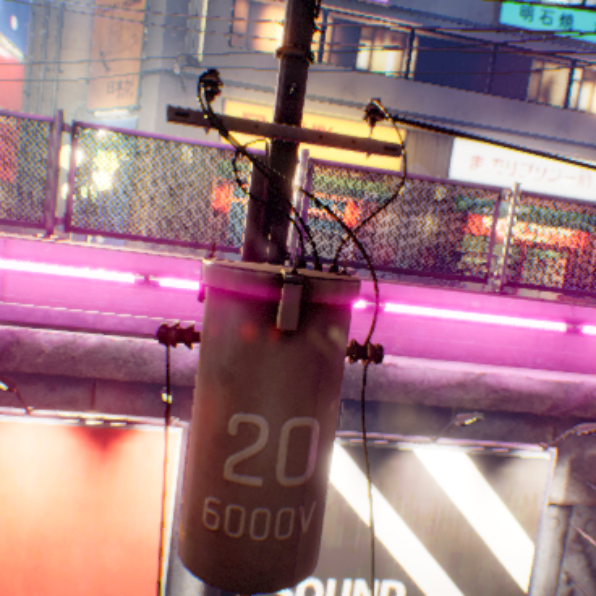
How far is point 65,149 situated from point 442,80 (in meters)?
13.7

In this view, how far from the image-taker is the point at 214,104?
15203 millimetres

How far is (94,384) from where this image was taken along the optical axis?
16.2 feet

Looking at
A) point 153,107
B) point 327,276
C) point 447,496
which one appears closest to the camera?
point 327,276

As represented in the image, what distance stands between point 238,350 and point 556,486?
16.0 ft

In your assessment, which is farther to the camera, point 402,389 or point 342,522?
point 402,389

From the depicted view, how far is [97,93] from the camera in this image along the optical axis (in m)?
16.4

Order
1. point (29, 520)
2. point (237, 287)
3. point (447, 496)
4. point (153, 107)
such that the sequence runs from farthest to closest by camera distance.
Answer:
point (153, 107) > point (447, 496) > point (29, 520) > point (237, 287)

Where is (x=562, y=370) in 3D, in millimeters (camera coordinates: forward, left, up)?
(5963, -3074, -833)

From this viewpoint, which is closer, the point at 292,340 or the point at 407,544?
the point at 292,340

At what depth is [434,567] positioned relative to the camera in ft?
16.1

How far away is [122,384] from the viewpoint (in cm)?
496

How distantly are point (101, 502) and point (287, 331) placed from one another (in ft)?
9.81

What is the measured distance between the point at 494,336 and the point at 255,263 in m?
3.67

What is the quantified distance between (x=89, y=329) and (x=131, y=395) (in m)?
0.75

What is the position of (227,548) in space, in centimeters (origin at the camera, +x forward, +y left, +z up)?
(257, 35, -124)

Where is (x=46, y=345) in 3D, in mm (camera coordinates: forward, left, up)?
(4666, 2247, -424)

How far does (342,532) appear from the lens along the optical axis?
4.75 metres

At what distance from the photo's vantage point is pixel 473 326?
575 cm

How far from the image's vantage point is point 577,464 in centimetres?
572

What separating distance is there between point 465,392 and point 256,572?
332 centimetres

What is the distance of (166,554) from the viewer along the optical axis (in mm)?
4544
